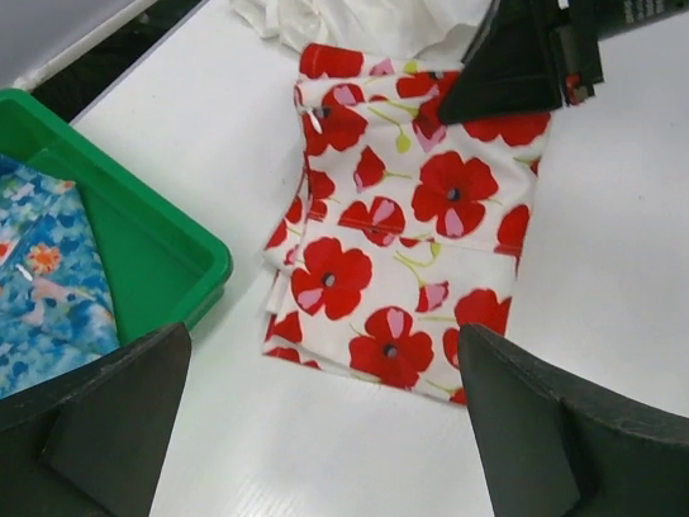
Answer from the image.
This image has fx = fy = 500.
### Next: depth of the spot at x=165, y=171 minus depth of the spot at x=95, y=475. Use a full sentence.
The depth gap between the spot at x=95, y=475 and the farther spot at x=165, y=171 is 34.0 centimeters.

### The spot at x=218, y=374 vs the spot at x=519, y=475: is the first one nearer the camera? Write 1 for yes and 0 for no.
0

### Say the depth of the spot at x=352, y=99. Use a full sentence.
The camera sees the spot at x=352, y=99 at a depth of 34.0 centimeters.

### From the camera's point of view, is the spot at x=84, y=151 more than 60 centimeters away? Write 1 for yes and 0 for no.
0

